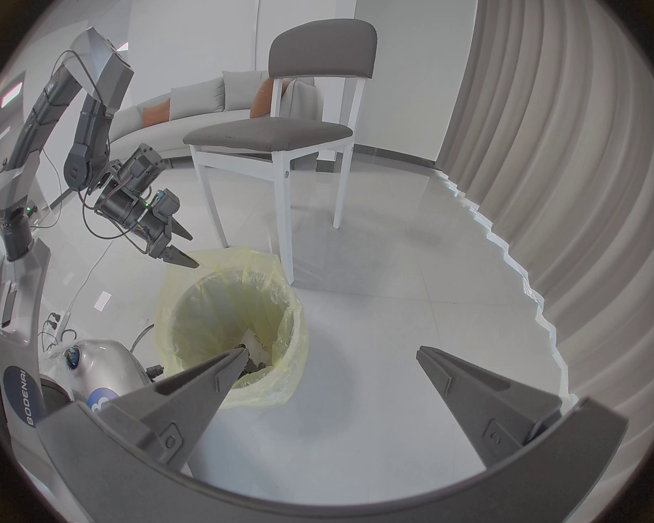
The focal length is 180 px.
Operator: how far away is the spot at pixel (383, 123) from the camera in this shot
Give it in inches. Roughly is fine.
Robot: about 60 in
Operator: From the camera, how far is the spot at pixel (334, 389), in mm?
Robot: about 406 mm
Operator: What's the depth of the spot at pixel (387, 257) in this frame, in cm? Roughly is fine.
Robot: about 74 cm
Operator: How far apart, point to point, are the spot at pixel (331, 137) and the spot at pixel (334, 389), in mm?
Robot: about 636 mm
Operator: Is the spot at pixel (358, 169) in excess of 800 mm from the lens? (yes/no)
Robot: yes
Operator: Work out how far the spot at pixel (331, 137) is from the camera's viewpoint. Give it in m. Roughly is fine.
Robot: about 0.41 m
